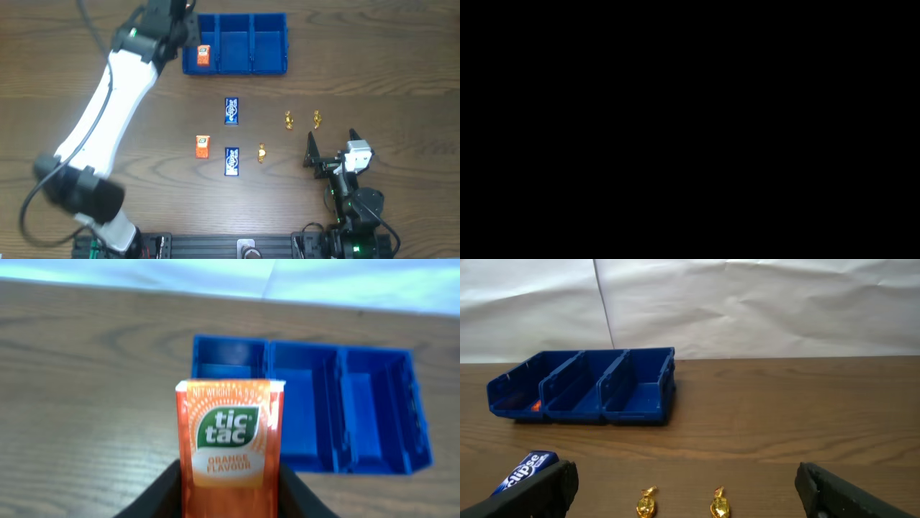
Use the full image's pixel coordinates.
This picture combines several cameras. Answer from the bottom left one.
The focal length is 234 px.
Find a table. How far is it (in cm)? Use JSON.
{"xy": [85, 403], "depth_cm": 34.4}
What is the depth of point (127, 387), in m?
0.358
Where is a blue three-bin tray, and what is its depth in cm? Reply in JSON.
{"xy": [374, 464], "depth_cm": 34.4}
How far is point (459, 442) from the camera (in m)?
0.393
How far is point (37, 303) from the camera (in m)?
0.385
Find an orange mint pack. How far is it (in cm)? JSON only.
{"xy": [230, 442], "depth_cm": 7.3}
